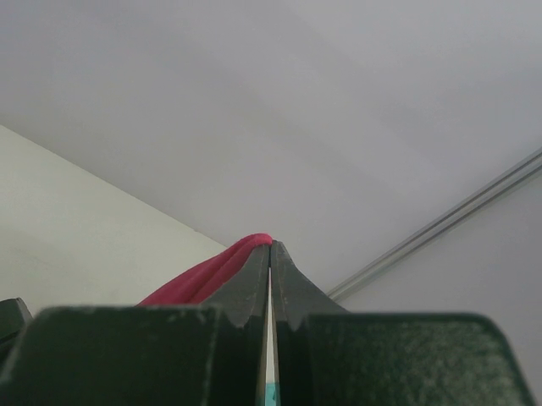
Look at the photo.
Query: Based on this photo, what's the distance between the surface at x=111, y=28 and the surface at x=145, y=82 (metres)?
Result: Approximately 0.102 m.
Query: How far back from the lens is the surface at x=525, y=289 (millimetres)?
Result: Approximately 566 mm.
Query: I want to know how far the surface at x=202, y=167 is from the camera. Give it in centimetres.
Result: Approximately 74.7 cm.
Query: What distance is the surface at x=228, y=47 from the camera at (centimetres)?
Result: Approximately 58.4 cm.
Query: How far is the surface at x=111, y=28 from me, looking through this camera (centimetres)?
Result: Approximately 58.0 cm.
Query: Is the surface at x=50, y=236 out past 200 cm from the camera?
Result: No.
